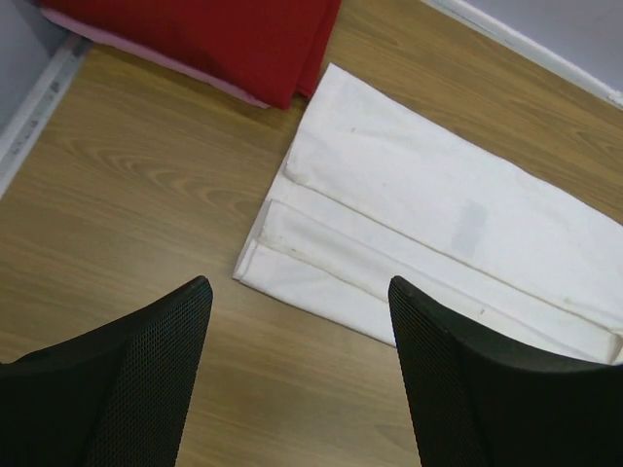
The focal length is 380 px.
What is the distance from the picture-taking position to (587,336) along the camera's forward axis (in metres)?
0.397

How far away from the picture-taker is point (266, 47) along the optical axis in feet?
1.059

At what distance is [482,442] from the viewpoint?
6.9 centimetres

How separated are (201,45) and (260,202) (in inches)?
5.35

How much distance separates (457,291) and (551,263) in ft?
0.403

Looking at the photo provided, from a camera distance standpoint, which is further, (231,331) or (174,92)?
(174,92)

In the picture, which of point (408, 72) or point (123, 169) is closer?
point (123, 169)

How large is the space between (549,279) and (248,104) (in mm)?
358

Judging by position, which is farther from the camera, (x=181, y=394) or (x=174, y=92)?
(x=174, y=92)

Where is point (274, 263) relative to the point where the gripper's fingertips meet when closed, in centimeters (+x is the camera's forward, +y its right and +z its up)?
(18.1, -2.8, -0.3)

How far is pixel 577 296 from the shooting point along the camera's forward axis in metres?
0.405

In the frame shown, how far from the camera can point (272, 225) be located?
1.106 ft

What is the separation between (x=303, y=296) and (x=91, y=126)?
232 millimetres

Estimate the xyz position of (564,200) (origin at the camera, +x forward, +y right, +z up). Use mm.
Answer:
(421, 279, 42)

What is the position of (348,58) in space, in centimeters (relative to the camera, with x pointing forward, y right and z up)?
(40.1, 3.6, 18.9)

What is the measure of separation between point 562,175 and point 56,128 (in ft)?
1.710

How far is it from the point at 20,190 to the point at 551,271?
0.503 metres

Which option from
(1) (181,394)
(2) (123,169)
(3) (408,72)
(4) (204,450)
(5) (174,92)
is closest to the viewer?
(1) (181,394)

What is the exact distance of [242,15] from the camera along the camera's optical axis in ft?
1.049

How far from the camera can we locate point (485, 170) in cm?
40.5

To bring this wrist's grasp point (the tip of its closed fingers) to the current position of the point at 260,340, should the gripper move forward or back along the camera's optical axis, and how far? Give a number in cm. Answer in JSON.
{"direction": "forward", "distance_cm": 17.2}

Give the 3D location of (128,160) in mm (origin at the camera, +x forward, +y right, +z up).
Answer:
(324, -158, 67)

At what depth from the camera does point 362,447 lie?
0.324 m

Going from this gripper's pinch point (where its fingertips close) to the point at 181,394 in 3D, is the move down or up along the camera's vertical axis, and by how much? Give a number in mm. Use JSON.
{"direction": "down", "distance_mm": 30}

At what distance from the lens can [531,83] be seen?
45.9 centimetres

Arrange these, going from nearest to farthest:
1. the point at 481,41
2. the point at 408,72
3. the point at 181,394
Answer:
1. the point at 181,394
2. the point at 408,72
3. the point at 481,41

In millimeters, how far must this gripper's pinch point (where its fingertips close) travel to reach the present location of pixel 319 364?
202
